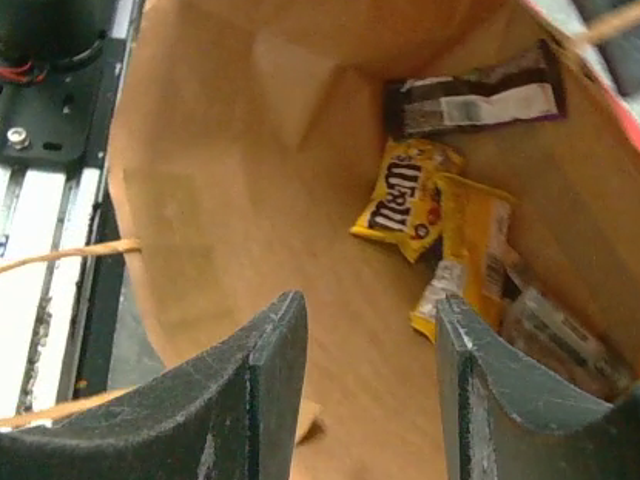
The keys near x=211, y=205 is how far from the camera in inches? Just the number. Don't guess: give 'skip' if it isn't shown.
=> skip
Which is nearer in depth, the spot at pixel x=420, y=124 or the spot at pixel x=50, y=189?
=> spot at pixel x=50, y=189
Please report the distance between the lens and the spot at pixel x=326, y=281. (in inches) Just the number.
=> 13.2
